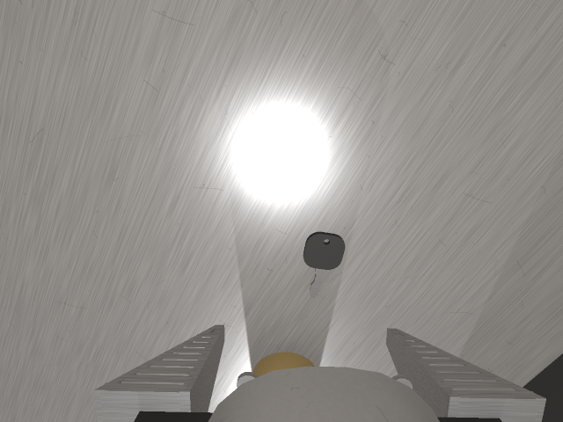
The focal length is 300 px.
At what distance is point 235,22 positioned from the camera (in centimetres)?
15.1

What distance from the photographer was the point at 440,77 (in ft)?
0.53

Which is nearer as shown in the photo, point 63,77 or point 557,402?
point 63,77

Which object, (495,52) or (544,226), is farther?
(544,226)

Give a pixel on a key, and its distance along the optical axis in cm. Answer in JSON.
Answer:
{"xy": [323, 256], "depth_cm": 19.9}

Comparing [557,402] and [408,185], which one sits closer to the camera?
[408,185]

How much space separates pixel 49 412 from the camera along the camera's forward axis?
259mm

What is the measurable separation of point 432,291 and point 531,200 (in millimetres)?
85

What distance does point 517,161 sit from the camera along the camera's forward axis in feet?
0.59

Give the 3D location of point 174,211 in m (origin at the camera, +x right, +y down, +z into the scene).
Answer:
(-0.067, 0.000, 0.189)

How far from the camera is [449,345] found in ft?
0.77

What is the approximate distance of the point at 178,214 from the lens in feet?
0.62

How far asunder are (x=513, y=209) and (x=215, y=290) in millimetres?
203

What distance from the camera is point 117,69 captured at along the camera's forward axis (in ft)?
0.52

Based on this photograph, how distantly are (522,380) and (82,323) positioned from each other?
0.35 m

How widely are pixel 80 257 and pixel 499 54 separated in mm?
277

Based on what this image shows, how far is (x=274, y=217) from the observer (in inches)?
7.54

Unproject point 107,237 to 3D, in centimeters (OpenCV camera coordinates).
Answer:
(-11.3, 1.8, 19.6)
